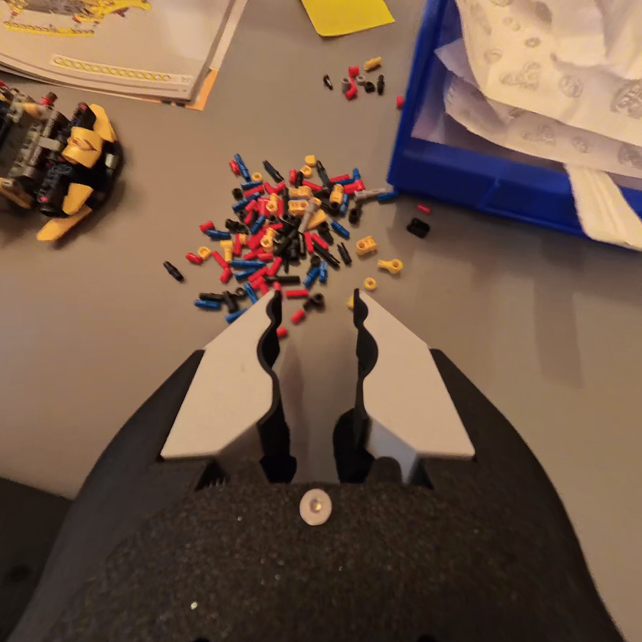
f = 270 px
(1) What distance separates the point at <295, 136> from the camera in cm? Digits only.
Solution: 22.5
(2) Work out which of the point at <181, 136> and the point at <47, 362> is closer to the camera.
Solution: point at <47, 362>
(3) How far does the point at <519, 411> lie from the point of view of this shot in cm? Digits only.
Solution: 17.0
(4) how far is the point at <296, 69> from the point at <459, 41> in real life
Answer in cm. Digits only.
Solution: 15.2
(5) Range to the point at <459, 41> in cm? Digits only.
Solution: 15.4
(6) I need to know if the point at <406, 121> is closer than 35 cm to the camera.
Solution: yes
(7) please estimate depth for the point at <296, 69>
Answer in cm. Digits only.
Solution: 24.4
